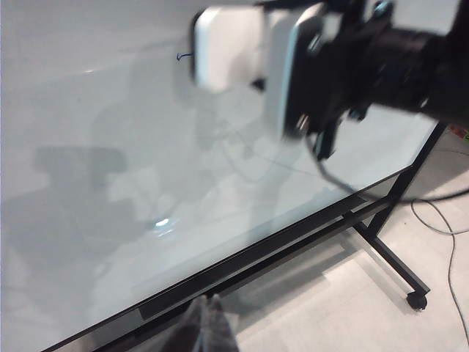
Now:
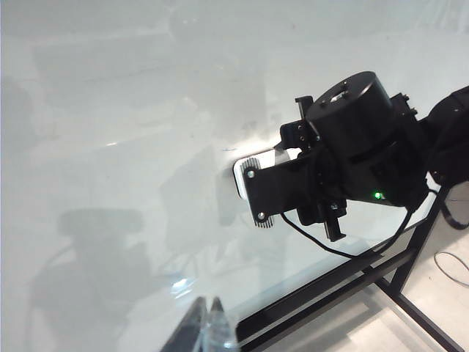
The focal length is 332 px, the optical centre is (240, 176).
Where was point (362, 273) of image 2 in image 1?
[341, 217]
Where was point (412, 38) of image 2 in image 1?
out of view
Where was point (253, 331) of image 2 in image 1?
[236, 268]
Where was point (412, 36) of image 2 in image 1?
out of view
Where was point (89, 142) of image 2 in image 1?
[60, 69]
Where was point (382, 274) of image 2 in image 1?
[362, 219]
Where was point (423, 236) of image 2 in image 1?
[406, 183]
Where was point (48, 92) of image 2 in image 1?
out of view
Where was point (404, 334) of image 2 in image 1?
[376, 273]
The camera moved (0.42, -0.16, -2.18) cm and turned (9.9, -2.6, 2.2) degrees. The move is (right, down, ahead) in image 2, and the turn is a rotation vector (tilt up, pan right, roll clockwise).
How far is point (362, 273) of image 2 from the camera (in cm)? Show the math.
Same point in image 1: (341, 217)
Lens distortion: small
With the camera's turn undone = (341, 217) rotated by (-9.9, 2.6, -2.2) degrees = (365, 274)
Parallax in x = 365 - 362 = 3 px, too small to triangulate
Depth ~ 99.2 cm
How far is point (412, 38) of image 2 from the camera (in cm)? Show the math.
Same point in image 1: out of view, so can't triangulate
Depth ~ 51.6 cm
